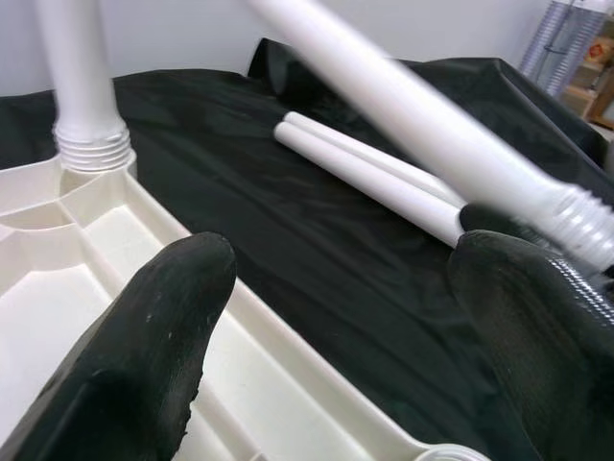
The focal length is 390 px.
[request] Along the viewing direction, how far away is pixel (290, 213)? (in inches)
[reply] 15.7 in from the camera.
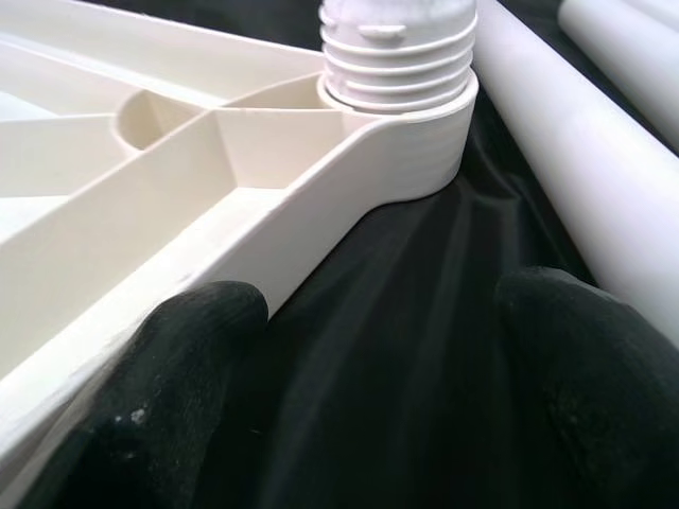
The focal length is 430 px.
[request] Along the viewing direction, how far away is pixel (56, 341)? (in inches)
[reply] 5.0 in from the camera.
